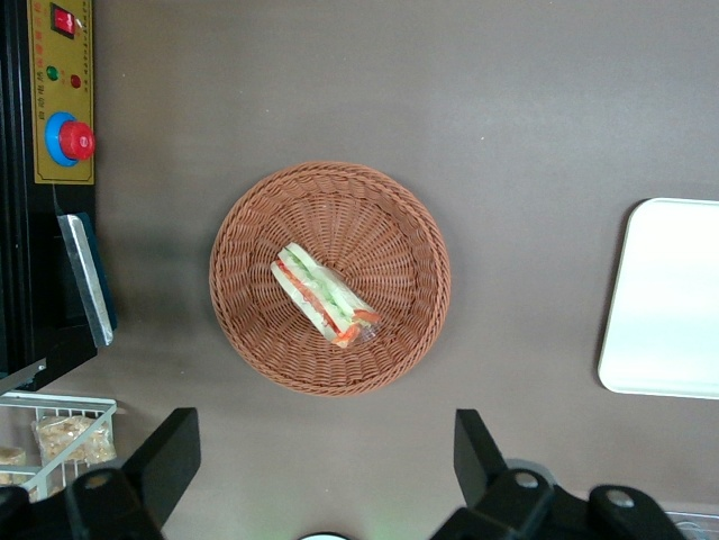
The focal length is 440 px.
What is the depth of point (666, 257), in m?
0.559
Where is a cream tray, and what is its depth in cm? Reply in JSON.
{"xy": [669, 298], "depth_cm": 57.1}
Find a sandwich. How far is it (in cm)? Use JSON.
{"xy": [326, 294], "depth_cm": 49.1}
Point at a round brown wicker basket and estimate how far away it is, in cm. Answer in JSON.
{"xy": [371, 215], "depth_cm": 54.8}
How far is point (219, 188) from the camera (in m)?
0.562
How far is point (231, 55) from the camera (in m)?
0.525
